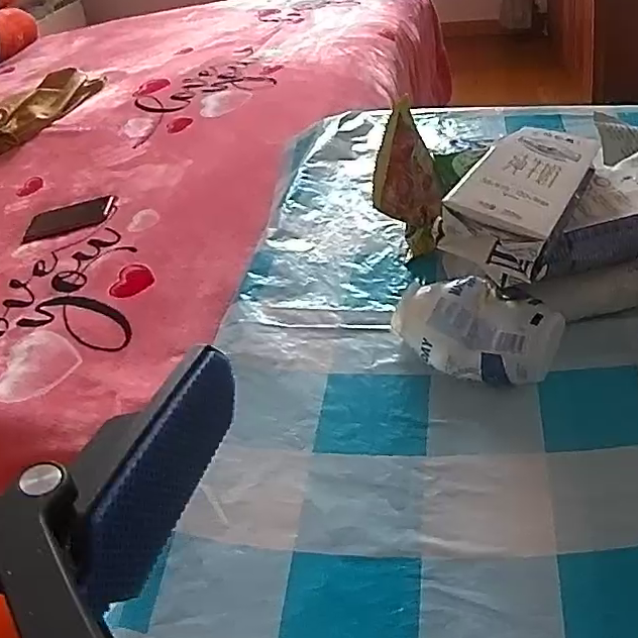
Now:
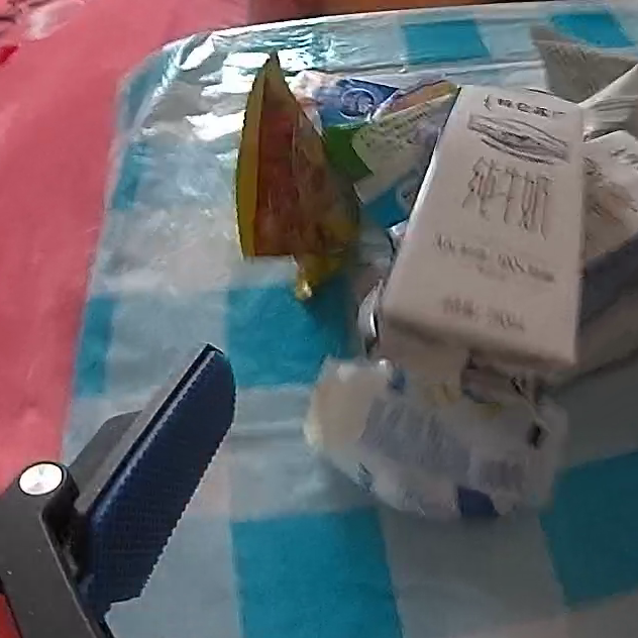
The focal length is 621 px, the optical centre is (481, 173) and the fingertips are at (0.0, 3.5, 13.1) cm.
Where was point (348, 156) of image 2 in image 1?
[448, 172]
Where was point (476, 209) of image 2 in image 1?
[510, 171]
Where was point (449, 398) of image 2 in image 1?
[488, 302]
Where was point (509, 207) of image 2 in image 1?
[531, 174]
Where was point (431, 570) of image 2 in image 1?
[457, 415]
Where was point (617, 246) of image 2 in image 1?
[608, 221]
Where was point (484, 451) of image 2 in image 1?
[503, 330]
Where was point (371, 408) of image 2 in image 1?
[436, 303]
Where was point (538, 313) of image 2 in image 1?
[532, 215]
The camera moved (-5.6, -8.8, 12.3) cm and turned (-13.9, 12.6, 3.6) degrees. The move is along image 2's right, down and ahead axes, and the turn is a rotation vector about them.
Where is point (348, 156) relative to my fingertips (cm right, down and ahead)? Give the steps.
In image 1: (448, 172)
Lens distortion: small
Without the rotation = (448, 172) rotated by (13.9, -12.6, -3.6) degrees = (298, 22)
Shift in y = 22 - 156 = -134 px
Pixels from centre = 22 - 173 = -151 px
Depth = (focal length * move down - pixels from centre * move ahead) / shift = (621 * (-8.8) - (-151) * 12.3) / (-134) = (-5464.8 - (-1857.3)) / (-134) = -3607.5 / (-134) = 26.9 cm
Right of the camera = (x - centre x) * depth / focal length = (348 - 481) * 26.9 / 621 = -5.8 cm
Down from the camera = (y - centre y) * depth / focal length = (156 - 173) * 26.9 / 621 = -0.7 cm
From the fingertips = (right, down, depth) - fingertips = (-5.8, -0.7, 26.9) - (0.0, 3.5, 13.1) = (-5.8, -4.2, 13.8) cm
Is that point where the fingertips would close? no
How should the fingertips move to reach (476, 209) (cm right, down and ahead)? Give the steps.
In image 1: (510, 171)
Lens distortion: small
Without the rotation = (510, 171) rotated by (13.9, -12.6, -3.6) degrees = (365, 18)
Shift in y = 18 - 209 = -191 px
Pixels from centre = 18 - 173 = -155 px
Depth = (focal length * move down - pixels from centre * move ahead) / shift = (621 * (-8.8) - (-155) * 12.3) / (-191) = (-5464.8 - (-1906.5)) / (-191) = -3558.3 / (-191) = 18.6 cm
Right of the camera = (x - centre x) * depth / focal length = (476 - 481) * 18.6 / 621 = -0.1 cm
Down from the camera = (y - centre y) * depth / focal length = (209 - 173) * 18.6 / 621 = 1.1 cm
From the fingertips = (right, down, depth) - fingertips = (-0.1, 1.1, 18.6) - (0.0, 3.5, 13.1) = (-0.1, -2.4, 5.5) cm
Is that point where the fingertips would close? no
